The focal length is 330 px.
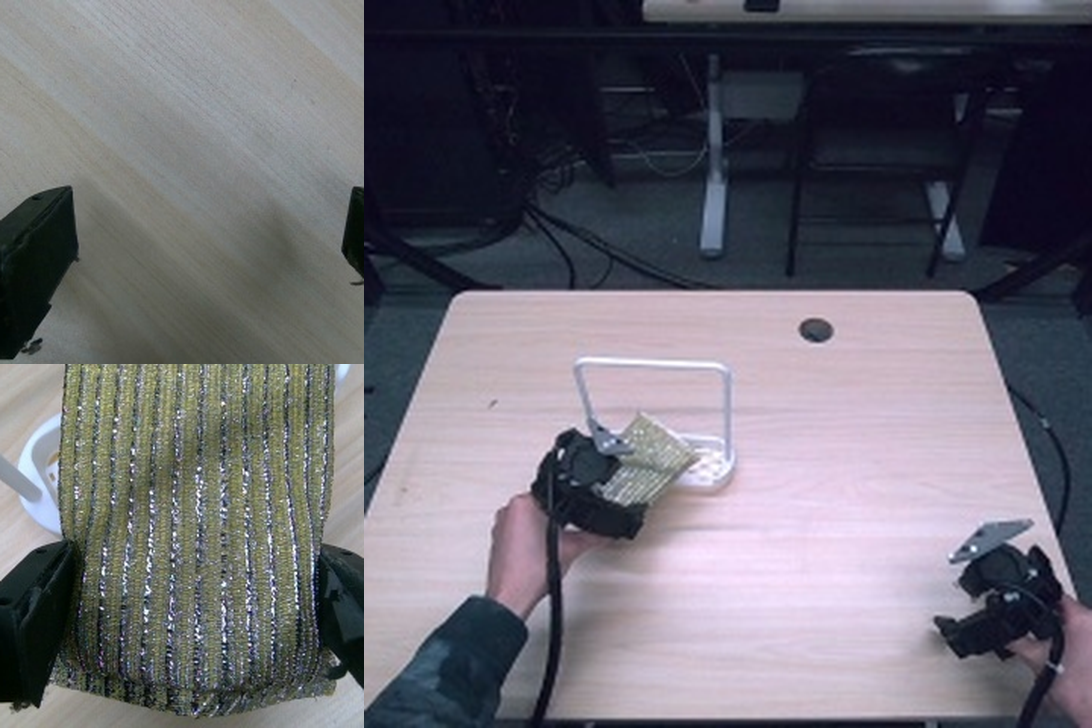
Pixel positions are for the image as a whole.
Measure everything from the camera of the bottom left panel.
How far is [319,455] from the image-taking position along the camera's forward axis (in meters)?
0.090

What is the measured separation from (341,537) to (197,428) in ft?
0.333

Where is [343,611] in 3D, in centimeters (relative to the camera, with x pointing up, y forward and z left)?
(-1.5, 7.9, -3.8)

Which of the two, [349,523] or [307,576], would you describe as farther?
[349,523]

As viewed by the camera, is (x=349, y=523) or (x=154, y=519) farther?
(x=349, y=523)

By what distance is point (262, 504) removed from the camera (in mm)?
87

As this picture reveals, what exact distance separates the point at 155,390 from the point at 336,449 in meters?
0.114

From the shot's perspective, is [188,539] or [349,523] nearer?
[188,539]

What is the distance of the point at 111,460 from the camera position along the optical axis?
3.47 inches

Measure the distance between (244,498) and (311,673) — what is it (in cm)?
5.0

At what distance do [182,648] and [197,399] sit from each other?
6.5cm

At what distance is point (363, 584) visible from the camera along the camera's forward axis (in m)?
0.075

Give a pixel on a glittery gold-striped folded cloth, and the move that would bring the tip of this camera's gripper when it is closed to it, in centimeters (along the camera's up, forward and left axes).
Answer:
[196, 516], offset (1.5, -2.8, -0.1)

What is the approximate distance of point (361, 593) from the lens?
75 millimetres

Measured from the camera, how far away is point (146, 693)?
0.279ft

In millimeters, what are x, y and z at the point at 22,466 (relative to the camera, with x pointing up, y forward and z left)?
(37, 148, 74)

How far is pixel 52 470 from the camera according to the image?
0.160 m

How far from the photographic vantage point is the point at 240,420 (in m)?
0.088
